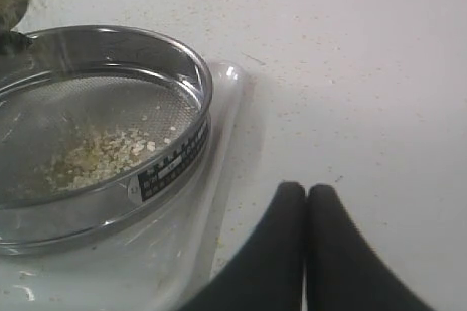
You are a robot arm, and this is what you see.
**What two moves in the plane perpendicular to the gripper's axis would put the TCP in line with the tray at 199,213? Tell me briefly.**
Go 7.0 cm to the left and 12.9 cm down.

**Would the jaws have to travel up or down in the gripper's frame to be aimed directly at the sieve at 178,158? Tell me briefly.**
The gripper should go down.

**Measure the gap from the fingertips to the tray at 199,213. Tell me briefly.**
approx 23.8 cm

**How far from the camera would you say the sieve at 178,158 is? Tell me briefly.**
The camera is 34.1 cm from the sieve at 178,158.

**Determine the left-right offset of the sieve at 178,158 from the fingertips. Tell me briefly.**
Just about 8.5 cm to the left.

